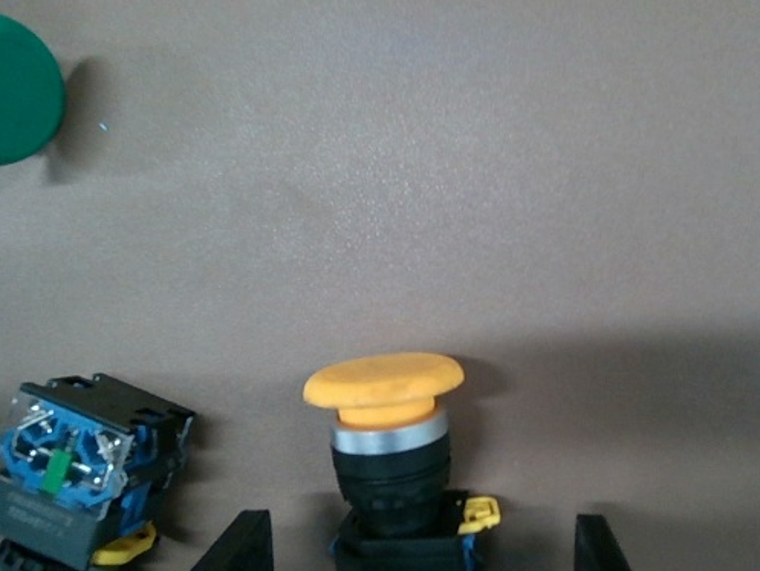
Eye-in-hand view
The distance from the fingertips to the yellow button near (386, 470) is 1.4 in.
